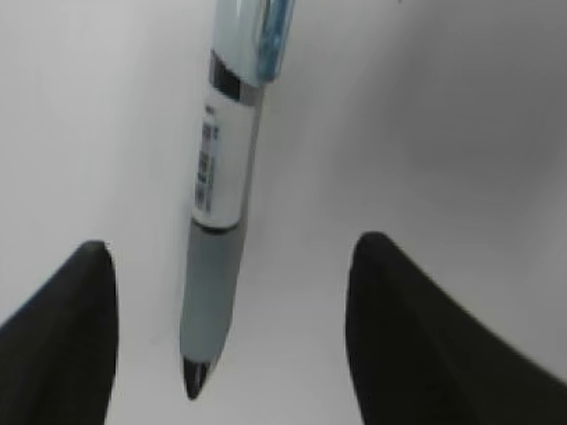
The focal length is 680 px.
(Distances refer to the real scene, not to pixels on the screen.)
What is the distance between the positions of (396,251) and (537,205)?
64mm

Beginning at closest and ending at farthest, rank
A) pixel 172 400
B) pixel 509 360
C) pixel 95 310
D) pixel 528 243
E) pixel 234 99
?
pixel 509 360, pixel 95 310, pixel 234 99, pixel 528 243, pixel 172 400

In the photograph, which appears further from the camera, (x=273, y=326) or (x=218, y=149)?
(x=273, y=326)

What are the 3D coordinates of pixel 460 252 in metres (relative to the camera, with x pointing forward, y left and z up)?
(0.170, -0.043, -0.009)

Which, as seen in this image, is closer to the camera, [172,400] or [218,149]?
[218,149]

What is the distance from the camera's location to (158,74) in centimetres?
15.0

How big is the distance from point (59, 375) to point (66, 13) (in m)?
0.087

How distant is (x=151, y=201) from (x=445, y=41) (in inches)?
3.06

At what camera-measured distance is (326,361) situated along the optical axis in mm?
188

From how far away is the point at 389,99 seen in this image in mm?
152

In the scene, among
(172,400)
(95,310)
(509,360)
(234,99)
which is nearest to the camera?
(509,360)

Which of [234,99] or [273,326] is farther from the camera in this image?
[273,326]

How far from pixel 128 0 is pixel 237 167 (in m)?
0.044

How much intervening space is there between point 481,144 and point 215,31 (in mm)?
65

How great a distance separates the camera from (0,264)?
0.176m

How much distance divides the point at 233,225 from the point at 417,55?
5.6 cm

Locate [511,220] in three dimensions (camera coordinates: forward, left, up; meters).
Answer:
(0.166, -0.053, -0.002)

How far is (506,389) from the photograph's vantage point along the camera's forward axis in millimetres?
78

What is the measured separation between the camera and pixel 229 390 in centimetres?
19.5

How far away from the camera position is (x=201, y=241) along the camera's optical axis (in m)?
0.160

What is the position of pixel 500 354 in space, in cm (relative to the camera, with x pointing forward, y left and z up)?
(8.6, -2.6, -1.7)

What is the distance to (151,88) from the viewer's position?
0.152m

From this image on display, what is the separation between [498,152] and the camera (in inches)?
6.20
